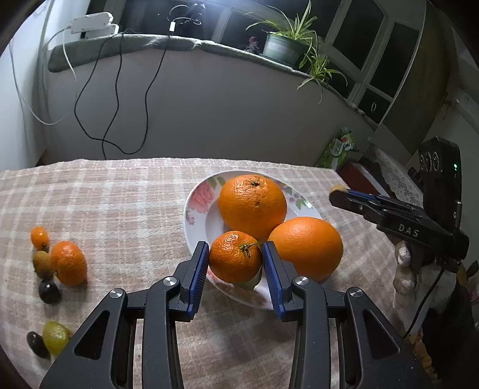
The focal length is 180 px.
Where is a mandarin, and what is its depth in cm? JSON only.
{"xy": [235, 257], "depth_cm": 11.3}
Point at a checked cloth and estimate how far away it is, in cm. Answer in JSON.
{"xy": [119, 203], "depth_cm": 18.8}
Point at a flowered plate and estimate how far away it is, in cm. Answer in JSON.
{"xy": [197, 215], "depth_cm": 18.1}
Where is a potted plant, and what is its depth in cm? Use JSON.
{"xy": [284, 45], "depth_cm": 44.2}
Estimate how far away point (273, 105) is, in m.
0.567
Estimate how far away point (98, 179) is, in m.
0.199
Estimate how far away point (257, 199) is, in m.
0.172
